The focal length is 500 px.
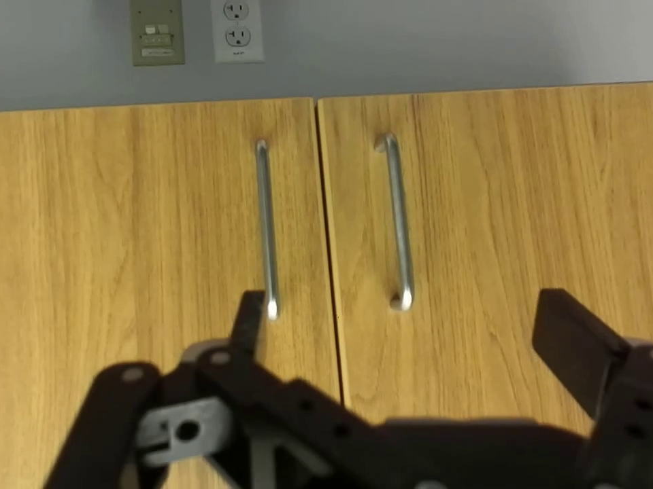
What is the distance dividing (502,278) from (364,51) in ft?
1.731

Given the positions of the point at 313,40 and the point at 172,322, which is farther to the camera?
the point at 313,40

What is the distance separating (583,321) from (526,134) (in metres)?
0.232

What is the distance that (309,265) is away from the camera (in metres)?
0.309

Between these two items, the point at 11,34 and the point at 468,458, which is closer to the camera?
the point at 468,458

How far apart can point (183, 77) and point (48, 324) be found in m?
0.510

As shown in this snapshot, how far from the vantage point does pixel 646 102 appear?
0.353 m

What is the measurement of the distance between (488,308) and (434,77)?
527 mm

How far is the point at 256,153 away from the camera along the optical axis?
0.291m

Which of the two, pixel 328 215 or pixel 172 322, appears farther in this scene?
pixel 328 215

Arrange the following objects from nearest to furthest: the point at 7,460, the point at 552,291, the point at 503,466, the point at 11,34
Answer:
1. the point at 503,466
2. the point at 552,291
3. the point at 7,460
4. the point at 11,34

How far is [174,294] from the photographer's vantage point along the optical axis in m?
0.297

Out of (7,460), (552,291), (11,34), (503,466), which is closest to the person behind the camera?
(503,466)

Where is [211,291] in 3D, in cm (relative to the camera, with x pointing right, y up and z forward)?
(-7.0, -2.8, 30.0)

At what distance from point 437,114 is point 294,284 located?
146mm

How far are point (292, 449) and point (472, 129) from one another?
291 mm

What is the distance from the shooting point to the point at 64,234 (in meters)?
0.293

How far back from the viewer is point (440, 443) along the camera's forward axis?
91mm

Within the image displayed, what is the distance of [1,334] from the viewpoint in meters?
0.281

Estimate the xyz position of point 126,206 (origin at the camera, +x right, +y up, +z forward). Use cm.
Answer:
(-12.2, 2.4, 30.0)

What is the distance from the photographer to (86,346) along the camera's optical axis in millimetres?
286

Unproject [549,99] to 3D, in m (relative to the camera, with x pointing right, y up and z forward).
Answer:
(0.150, 0.098, 0.344)

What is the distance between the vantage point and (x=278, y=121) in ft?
1.046
